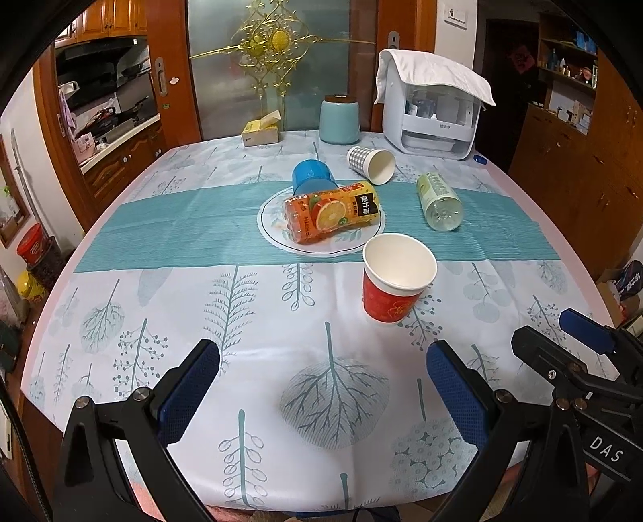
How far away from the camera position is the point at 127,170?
1.135m

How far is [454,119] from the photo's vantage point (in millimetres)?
502

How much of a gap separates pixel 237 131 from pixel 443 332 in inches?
32.91

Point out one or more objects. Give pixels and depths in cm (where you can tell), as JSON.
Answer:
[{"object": "clear bottle", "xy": [438, 197]}, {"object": "teal canister", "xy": [338, 119], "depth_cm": 54.5}, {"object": "white plate", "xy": [277, 235], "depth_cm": 34.5}, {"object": "blue cup", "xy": [311, 176], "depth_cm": 34.8}, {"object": "checked paper cup", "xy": [371, 162], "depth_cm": 41.6}, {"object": "orange juice carton", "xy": [333, 210], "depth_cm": 30.8}]

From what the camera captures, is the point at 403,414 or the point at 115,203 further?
the point at 115,203

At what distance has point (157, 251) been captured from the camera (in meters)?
0.326

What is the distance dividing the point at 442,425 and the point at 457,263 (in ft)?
0.732

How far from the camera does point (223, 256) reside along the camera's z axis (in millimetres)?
318

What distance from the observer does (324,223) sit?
1.012ft

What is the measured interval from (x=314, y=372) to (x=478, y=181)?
59.0cm

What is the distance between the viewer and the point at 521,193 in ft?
1.626

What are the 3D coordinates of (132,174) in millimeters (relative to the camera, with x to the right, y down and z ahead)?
(-1245, -651, 1191)

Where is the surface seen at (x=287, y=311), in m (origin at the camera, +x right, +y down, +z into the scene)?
(-0.035, 0.041, 0.263)

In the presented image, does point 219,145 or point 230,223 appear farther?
point 219,145

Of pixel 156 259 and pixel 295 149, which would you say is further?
pixel 295 149

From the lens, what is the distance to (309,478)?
0.150m

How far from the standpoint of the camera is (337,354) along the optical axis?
230 millimetres

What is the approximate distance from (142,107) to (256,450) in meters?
2.268
